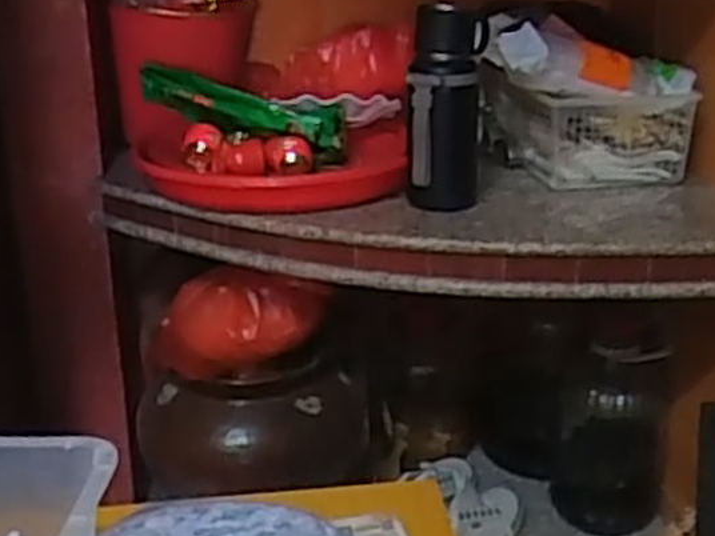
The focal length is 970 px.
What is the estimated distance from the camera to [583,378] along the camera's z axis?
147.5 centimetres

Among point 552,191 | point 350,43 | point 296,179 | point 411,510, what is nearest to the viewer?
point 411,510

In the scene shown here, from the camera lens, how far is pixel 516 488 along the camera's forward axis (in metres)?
1.488

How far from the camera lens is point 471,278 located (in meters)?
1.015

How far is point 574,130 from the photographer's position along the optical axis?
3.693 feet

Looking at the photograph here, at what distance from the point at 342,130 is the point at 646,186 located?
377mm

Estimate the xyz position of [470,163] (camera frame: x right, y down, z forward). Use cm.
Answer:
(13.0, -12.1, 111.4)

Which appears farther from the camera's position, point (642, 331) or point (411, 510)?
point (642, 331)

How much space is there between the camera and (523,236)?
1.015 metres

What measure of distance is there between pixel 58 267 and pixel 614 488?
2.642 ft

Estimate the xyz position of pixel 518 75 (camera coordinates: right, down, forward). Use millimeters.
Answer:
(185, -222, 1106)

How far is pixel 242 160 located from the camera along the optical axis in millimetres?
1129

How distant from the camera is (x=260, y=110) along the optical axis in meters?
1.207

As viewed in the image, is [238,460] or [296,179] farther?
[238,460]

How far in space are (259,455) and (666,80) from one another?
2.246ft

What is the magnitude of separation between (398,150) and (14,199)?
19.08 inches

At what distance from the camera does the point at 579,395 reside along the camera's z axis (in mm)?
1453

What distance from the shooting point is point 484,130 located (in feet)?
4.399

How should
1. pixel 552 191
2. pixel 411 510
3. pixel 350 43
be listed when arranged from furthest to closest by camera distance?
pixel 350 43, pixel 552 191, pixel 411 510

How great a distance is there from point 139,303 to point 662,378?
0.769 m

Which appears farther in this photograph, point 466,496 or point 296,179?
point 466,496

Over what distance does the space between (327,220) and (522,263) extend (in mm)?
230

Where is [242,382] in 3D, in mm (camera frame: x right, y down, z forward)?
(-146, 144, 1252)
